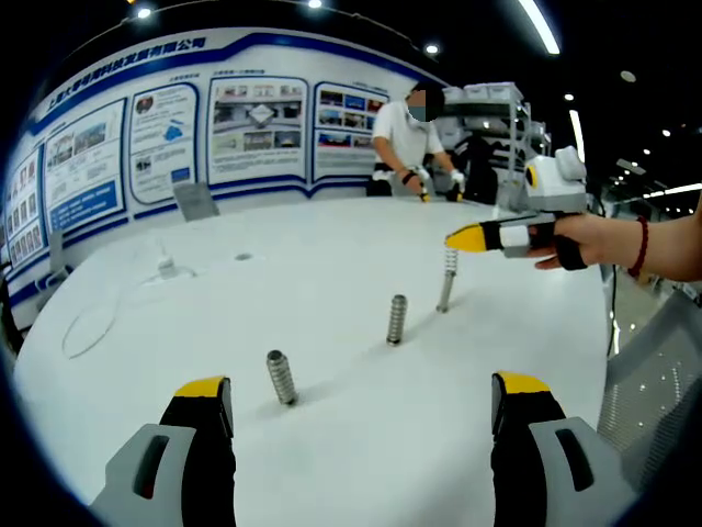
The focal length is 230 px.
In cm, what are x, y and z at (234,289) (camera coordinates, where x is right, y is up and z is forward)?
(-19.5, -3.1, 33.1)

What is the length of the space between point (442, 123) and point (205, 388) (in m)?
3.223

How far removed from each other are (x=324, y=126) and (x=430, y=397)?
8.073ft

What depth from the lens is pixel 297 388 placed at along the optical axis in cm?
18.3

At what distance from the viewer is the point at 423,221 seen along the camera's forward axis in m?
0.787

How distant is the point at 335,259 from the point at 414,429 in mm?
345

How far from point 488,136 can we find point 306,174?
9.305ft

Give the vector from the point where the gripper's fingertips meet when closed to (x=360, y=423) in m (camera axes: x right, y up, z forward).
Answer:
(-0.001, -0.062, 0.038)

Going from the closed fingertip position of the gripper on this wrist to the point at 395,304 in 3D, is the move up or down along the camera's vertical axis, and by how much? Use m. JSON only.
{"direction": "up", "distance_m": 0.025}

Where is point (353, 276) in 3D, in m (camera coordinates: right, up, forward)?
(-0.006, -0.011, 0.388)

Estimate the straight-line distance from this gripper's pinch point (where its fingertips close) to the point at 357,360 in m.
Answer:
0.108

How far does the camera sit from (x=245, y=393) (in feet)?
0.554

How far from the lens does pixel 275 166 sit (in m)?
1.949

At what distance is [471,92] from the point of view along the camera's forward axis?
1.730 m

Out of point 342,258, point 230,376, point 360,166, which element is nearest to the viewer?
point 230,376

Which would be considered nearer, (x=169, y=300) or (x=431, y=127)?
(x=169, y=300)

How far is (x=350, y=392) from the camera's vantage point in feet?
0.600

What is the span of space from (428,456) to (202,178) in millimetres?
2232

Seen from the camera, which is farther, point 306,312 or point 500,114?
point 500,114

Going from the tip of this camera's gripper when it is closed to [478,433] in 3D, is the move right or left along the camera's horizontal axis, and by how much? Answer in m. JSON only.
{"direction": "right", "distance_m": 0.095}

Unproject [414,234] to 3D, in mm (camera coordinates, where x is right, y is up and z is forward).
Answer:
(158, 98, 629)

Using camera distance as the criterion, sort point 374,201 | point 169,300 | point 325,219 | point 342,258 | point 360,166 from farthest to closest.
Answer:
point 360,166 > point 374,201 > point 325,219 > point 342,258 > point 169,300

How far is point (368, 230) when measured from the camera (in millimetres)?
653

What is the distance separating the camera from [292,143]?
193.6 cm

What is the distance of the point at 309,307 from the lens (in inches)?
11.82

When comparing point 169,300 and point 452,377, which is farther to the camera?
point 169,300

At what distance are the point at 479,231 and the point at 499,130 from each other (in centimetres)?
371.6
